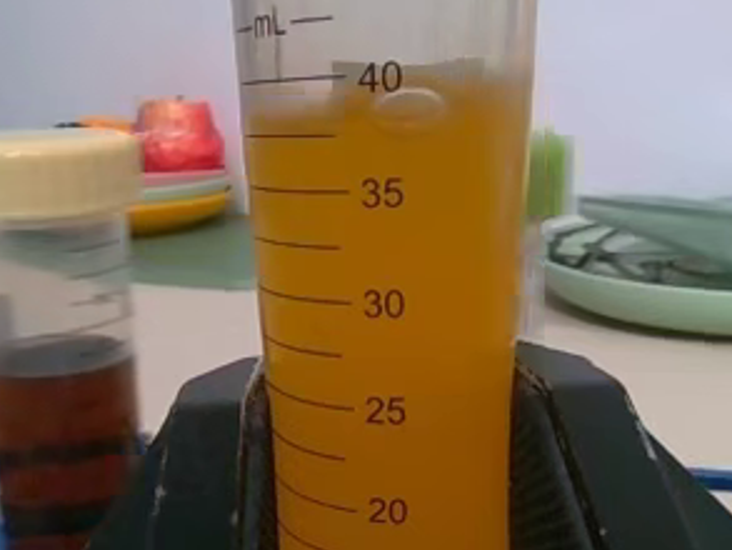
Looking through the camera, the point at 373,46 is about 7.9 cm away.
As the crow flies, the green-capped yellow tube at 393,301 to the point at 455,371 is 0.9 cm.
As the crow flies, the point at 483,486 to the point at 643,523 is 2.4 cm.
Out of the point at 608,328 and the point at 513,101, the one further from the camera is the point at 608,328.
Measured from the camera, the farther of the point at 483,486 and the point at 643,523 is the point at 483,486.
